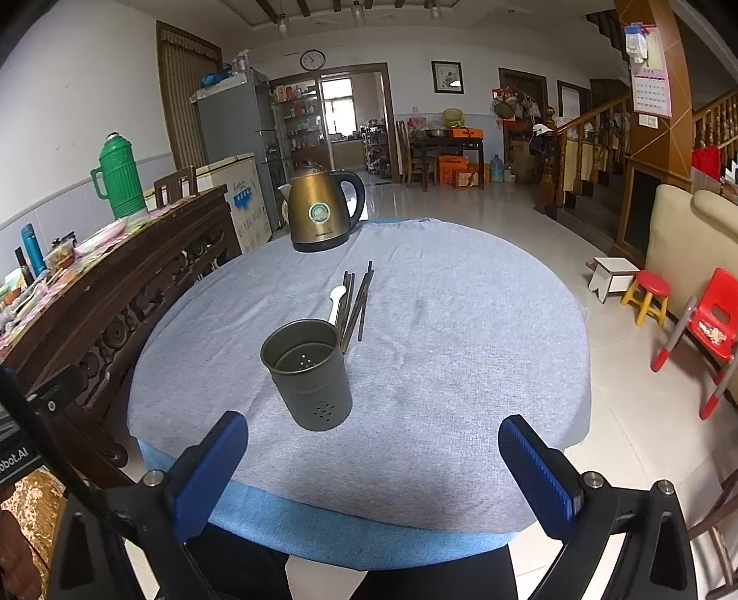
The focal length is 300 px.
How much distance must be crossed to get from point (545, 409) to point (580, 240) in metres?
2.60

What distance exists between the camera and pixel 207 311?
1.886 feet

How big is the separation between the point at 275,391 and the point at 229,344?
0.16 metres

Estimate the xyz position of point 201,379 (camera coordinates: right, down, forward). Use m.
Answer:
(-0.258, 0.116, 0.401)

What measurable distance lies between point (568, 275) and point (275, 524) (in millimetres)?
2080

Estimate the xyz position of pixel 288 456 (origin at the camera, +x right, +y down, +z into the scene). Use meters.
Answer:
(-0.087, 0.166, 0.283)

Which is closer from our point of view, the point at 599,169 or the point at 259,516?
the point at 259,516

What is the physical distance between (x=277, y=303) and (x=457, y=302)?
1.085 ft

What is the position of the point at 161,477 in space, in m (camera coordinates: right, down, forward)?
(-0.058, 0.047, 0.057)

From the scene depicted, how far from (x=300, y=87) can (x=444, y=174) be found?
8.375ft

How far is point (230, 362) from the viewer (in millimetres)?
427

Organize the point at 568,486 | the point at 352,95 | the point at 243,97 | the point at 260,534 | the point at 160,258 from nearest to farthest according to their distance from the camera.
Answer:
1. the point at 568,486
2. the point at 260,534
3. the point at 160,258
4. the point at 243,97
5. the point at 352,95

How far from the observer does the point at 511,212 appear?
9.377 ft

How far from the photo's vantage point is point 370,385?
362mm

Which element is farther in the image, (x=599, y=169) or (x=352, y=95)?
(x=352, y=95)

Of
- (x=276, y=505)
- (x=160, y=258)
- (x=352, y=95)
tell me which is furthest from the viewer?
(x=352, y=95)

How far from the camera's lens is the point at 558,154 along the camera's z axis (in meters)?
2.33

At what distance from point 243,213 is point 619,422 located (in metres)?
2.58

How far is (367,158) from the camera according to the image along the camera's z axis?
4557mm

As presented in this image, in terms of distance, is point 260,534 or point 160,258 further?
point 160,258

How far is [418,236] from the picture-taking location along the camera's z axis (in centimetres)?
76.8

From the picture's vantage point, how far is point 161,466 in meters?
0.28

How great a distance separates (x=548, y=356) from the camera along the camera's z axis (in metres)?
0.36
